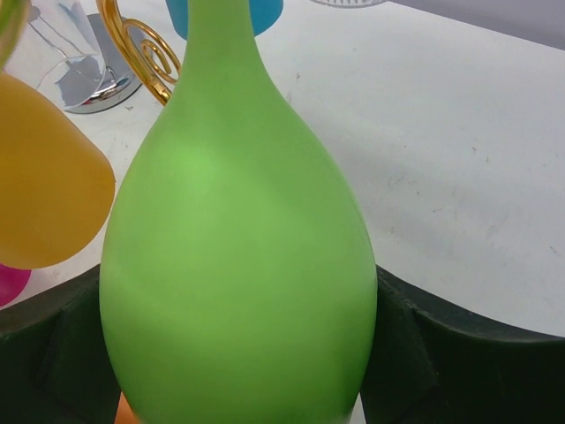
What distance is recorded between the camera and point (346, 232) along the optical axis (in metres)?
0.09

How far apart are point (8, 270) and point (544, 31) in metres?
0.65

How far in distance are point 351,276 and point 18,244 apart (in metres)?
0.16

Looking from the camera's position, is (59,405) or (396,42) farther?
(396,42)

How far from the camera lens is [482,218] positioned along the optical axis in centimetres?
38.8

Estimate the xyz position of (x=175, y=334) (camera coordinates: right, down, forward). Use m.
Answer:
(-0.021, 0.024, 0.075)

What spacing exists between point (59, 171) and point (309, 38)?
0.40 metres

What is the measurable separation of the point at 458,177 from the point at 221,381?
0.39 m

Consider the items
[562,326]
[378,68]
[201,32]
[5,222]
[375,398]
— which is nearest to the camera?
[201,32]

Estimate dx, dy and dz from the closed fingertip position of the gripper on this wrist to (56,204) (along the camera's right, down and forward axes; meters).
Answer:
(-0.089, -0.021, 0.021)

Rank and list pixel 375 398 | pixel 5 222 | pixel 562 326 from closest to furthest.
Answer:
1. pixel 375 398
2. pixel 5 222
3. pixel 562 326

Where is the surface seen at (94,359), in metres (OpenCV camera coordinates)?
(-0.051, 0.040, 0.099)

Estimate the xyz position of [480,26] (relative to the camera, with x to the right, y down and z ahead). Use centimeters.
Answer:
(24.1, -22.6, 48.6)

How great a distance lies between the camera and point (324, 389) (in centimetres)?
8.3

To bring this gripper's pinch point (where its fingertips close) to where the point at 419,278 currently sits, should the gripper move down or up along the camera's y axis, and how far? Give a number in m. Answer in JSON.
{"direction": "down", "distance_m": 0.044}

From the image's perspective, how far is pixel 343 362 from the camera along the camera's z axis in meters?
0.09

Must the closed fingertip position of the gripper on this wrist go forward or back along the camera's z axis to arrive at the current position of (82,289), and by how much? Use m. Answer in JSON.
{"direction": "back", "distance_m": 0.053}

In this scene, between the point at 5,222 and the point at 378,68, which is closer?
the point at 5,222

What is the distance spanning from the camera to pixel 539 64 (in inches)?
17.93

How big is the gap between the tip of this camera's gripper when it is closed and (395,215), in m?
0.27

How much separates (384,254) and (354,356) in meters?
0.30

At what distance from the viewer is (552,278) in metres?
0.37

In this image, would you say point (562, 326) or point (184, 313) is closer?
point (184, 313)

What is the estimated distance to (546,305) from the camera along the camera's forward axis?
0.36 m

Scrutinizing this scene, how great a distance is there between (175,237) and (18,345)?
0.112ft

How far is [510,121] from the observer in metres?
0.43

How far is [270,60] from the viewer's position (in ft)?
1.53
